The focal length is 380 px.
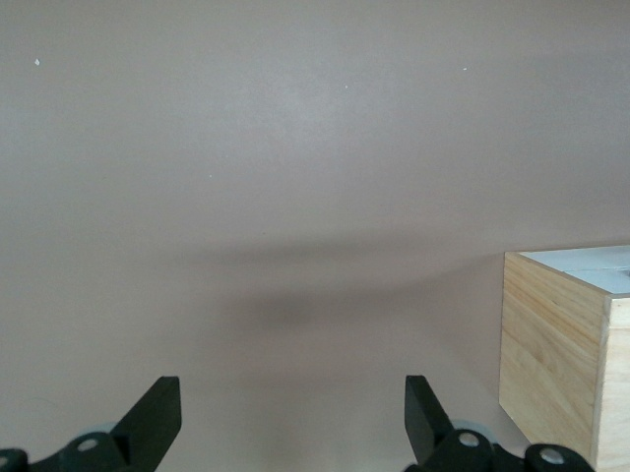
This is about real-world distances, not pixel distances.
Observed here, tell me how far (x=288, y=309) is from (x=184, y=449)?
0.29 metres

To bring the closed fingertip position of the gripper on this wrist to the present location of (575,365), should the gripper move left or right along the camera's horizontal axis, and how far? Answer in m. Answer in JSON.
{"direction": "right", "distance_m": 0.300}

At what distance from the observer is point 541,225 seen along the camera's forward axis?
1.837 feet

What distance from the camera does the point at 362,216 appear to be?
21.55 inches

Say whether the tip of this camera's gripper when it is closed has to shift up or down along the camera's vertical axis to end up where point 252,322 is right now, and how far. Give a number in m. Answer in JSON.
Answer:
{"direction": "down", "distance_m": 0.061}

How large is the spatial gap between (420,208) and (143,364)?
1.569 feet

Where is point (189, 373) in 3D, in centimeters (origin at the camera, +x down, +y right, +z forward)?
(20.5, -19.8, 58.4)

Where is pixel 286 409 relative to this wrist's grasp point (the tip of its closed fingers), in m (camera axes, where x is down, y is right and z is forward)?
(0.207, -0.039, 0.439)

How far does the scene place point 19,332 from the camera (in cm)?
56.3

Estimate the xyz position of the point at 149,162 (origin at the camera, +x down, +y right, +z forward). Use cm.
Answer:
(-10.6, -23.2, 52.1)

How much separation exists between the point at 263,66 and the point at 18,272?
0.46 m

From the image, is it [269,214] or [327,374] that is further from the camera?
[327,374]

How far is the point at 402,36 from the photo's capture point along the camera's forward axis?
50.0cm

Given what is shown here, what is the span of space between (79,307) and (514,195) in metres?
0.66

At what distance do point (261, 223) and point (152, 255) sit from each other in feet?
0.54

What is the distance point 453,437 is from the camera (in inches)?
4.21

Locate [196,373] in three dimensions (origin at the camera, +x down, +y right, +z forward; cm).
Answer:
(20.5, -18.7, 58.4)

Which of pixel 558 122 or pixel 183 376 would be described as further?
pixel 183 376

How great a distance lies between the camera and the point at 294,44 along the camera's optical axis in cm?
49.7

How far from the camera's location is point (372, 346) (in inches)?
23.12

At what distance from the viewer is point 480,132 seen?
52.9 centimetres

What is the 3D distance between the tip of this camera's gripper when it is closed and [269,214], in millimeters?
394

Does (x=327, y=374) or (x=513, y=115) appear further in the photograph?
(x=327, y=374)

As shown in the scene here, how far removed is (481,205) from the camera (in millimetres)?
551

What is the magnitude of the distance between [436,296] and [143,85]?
0.51 m
